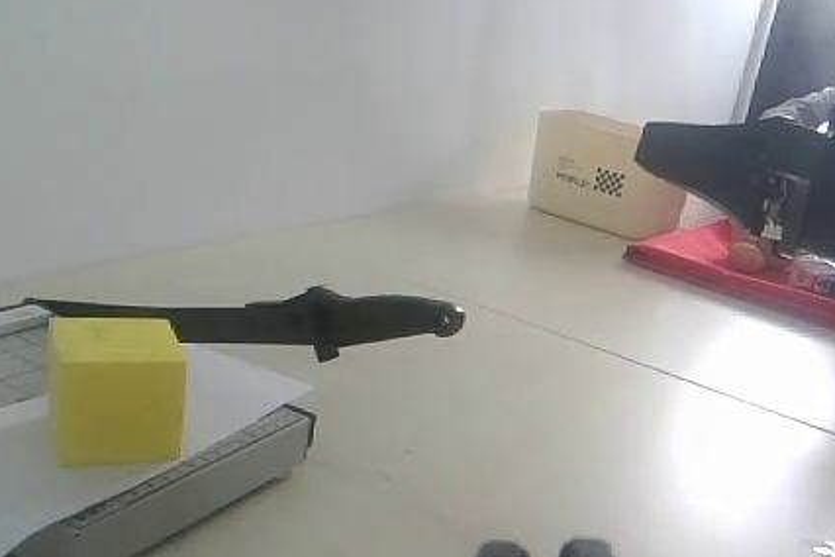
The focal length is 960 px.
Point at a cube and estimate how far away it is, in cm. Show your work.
Position in the image: (116, 387)
Edges: (118, 318), (118, 465)
Apparent span = 465 - 318 = 147 px
Actual span ≈ 8.1 cm
Depth = focal length × actual span / apparent span = 960 × 8.1 / 147 = 52.9 cm
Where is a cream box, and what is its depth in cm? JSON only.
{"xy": [604, 171], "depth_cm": 137.2}
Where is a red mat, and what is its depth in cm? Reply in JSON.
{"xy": [812, 283], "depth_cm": 121.5}
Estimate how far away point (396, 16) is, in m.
1.124
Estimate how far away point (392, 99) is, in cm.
117.5
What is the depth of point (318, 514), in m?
0.576
